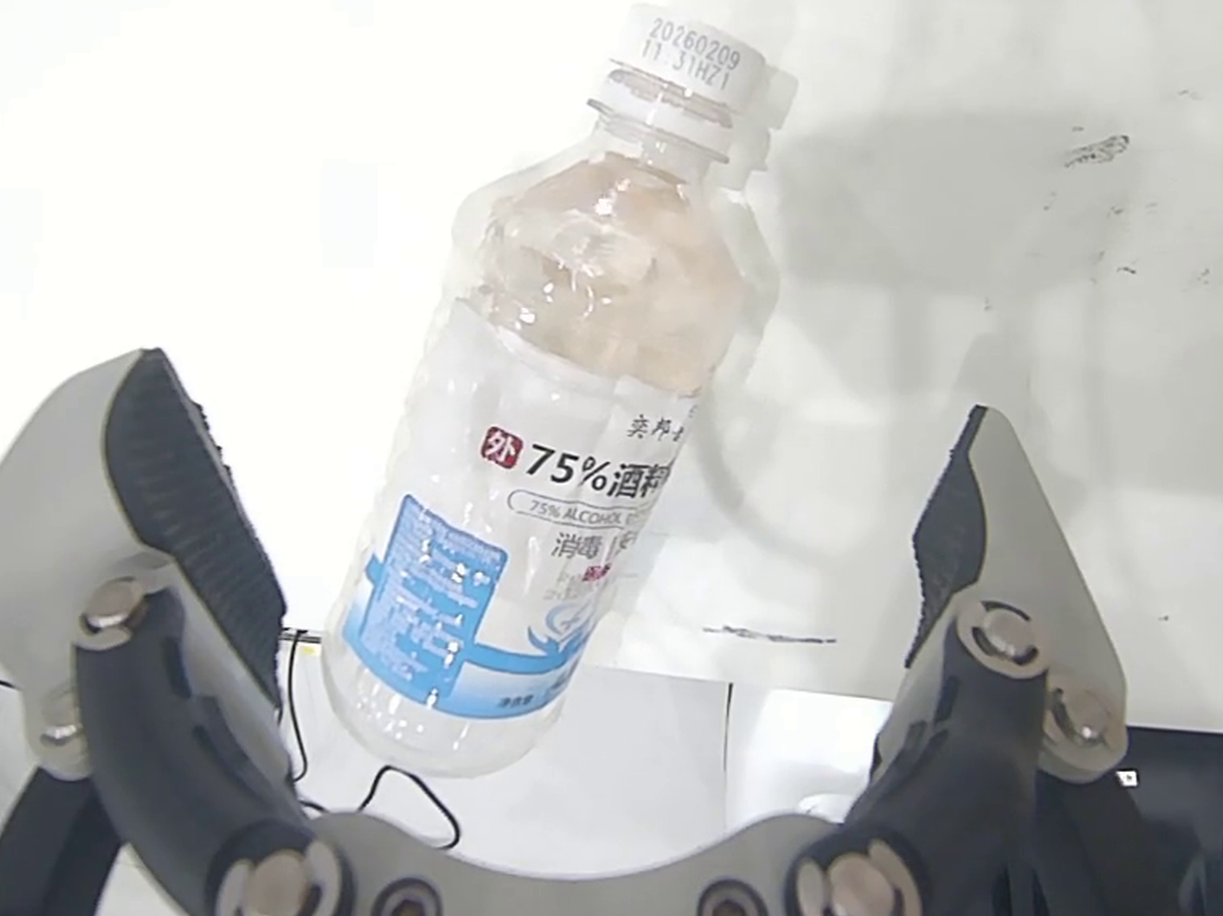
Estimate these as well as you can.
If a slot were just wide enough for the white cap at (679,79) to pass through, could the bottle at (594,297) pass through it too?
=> No
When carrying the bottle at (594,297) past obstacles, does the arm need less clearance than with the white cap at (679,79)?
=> No
